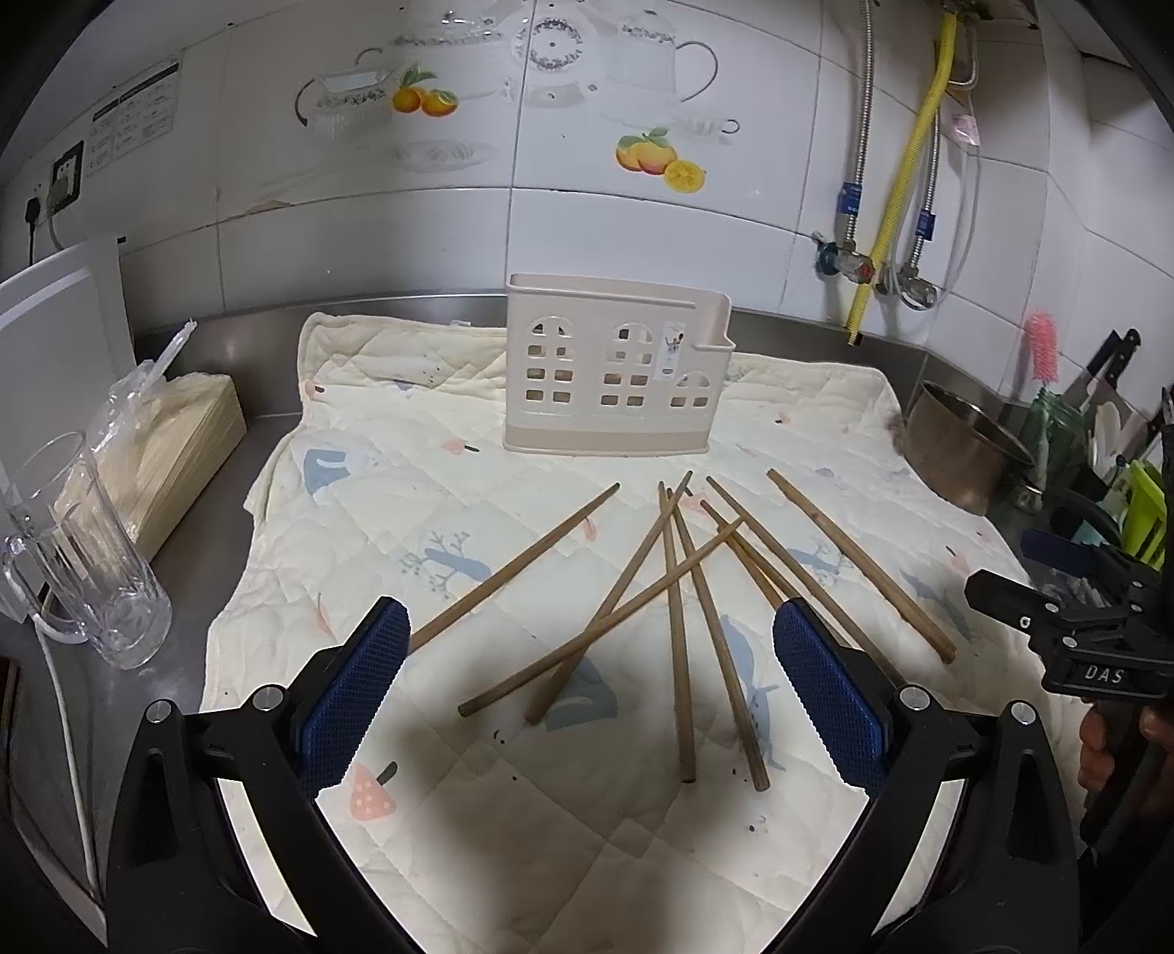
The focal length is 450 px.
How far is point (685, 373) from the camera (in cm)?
36.6
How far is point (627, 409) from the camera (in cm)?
37.6
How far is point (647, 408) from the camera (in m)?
0.378
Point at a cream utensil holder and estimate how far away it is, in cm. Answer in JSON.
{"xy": [613, 368], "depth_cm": 35.1}
